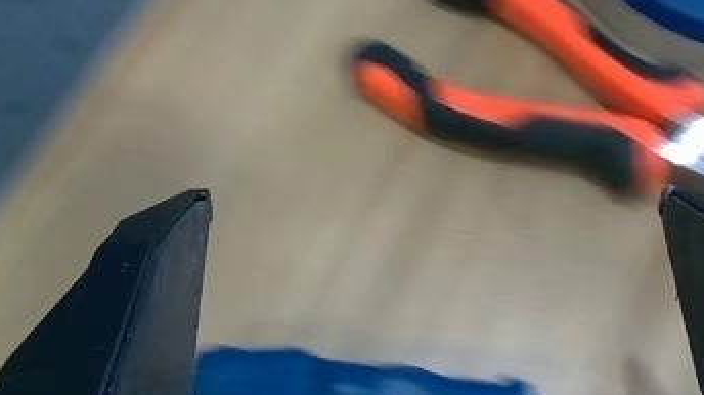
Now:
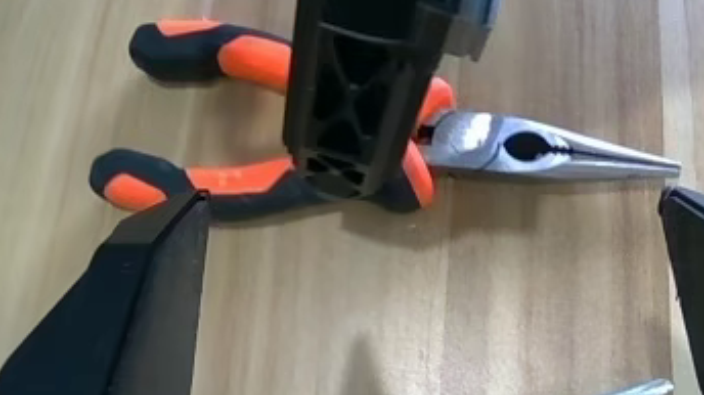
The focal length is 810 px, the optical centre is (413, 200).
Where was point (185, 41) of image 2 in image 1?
out of view
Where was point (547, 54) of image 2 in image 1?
out of view
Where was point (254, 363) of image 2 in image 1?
[438, 275]
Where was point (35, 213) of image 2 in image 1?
[287, 73]
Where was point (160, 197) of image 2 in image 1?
[407, 98]
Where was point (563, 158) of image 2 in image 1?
out of view
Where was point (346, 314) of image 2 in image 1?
[538, 265]
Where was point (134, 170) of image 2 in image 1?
[392, 66]
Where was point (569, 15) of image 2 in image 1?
out of view
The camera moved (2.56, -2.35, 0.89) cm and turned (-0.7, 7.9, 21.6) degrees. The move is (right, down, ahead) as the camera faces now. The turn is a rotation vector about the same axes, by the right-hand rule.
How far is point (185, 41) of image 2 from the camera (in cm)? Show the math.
Same point in image 1: out of view, so can't triangulate
Depth by eye: about 24.2 cm
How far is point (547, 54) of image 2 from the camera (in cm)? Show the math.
Same point in image 1: out of view, so can't triangulate
Depth by eye: about 24.4 cm
